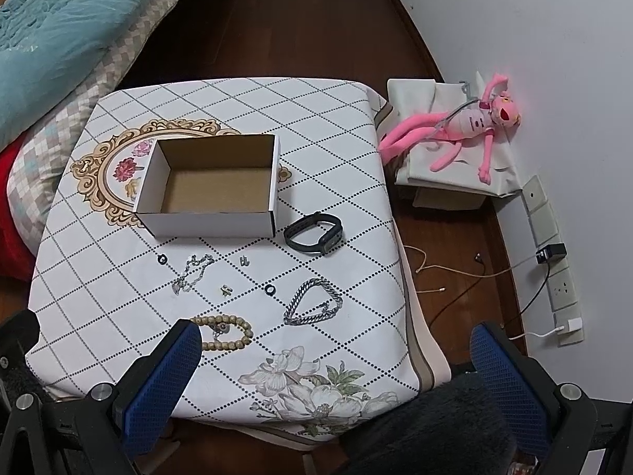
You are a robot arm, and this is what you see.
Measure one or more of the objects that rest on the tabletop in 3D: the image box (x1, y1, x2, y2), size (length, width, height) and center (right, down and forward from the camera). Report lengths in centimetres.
black smart watch: [284, 213, 343, 255]; [7.2, 5.5, 3.1]; [-0.6, -0.7, 42.0] cm
white cardboard box: [134, 134, 280, 238]; [19.0, 13.7, 6.9]; [-14.8, -6.8, 41.7] cm

